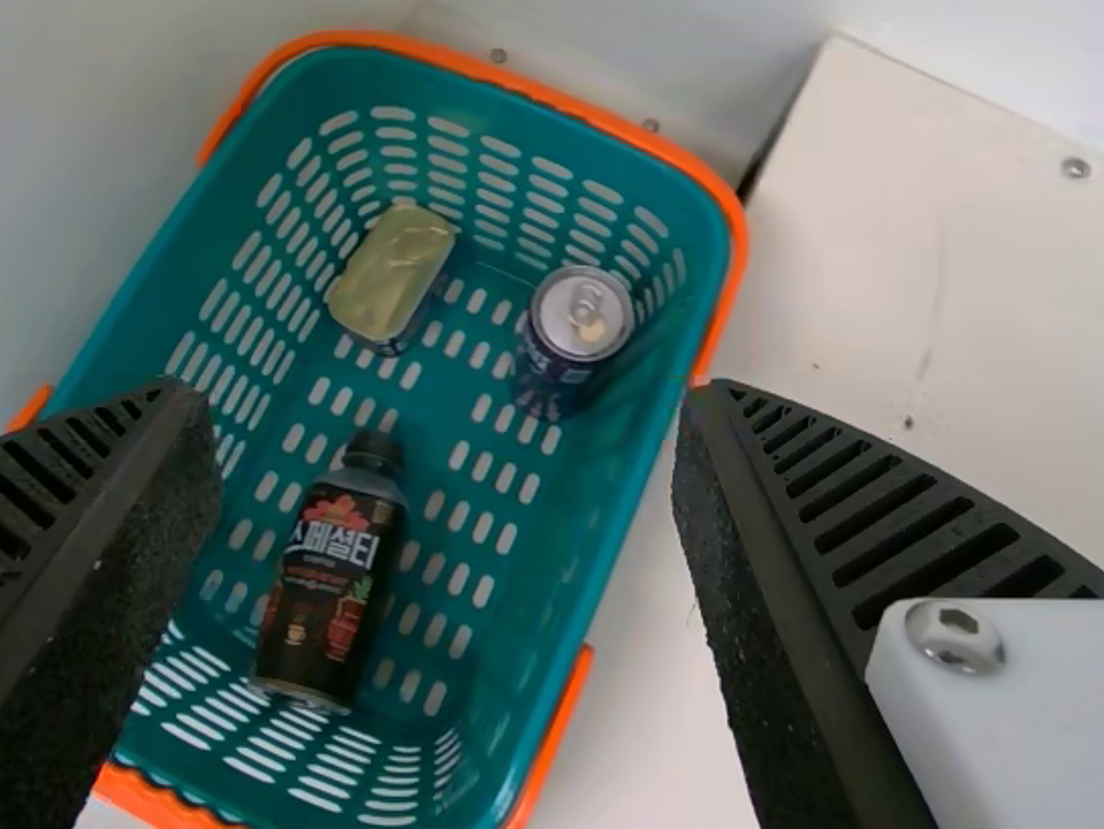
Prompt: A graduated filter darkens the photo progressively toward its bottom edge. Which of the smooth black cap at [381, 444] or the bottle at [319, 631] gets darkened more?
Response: the bottle

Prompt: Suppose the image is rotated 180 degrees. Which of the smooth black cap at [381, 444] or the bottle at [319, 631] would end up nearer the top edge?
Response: the bottle

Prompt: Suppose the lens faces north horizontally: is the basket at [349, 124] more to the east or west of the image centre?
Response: west

